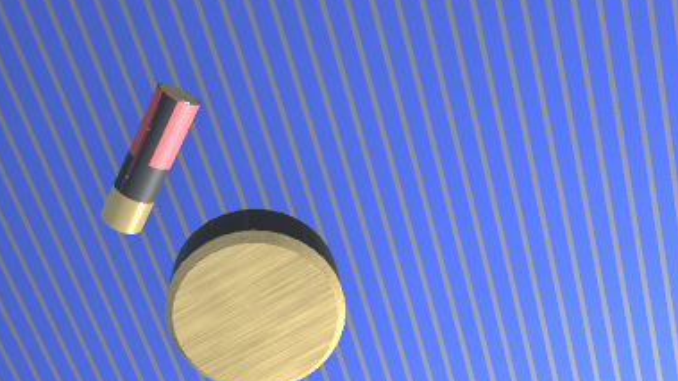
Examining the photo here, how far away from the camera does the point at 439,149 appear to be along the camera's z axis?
336 millimetres

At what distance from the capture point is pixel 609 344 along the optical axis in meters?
0.386

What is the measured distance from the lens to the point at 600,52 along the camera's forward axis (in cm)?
32.9

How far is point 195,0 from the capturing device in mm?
298

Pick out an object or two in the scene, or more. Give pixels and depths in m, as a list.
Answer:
- can [254,299]: 0.315 m
- battery [149,158]: 0.299 m

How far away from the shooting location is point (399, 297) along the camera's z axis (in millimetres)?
363

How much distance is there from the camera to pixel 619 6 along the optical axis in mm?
322

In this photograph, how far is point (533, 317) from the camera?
37.6cm
